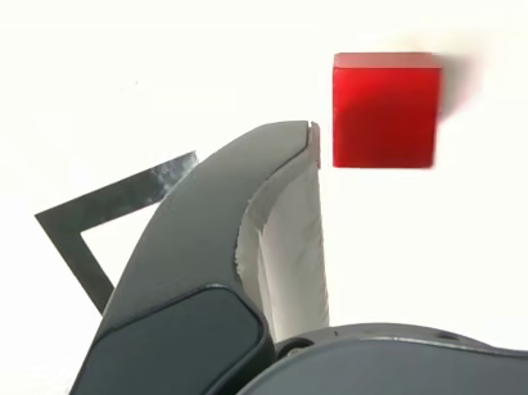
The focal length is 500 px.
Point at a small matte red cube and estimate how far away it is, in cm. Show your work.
Location: (386, 92)
Endpoints: (333, 110), (437, 110)
Apparent size = 437 − 333 = 104 px
Actual size ≈ 3.8 cm
Depth = focal length × actual size / apparent size = 500 × 3.8 / 104 = 18.3 cm
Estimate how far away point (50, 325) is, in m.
0.287
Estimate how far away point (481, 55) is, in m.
0.216
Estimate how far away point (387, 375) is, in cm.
5.7
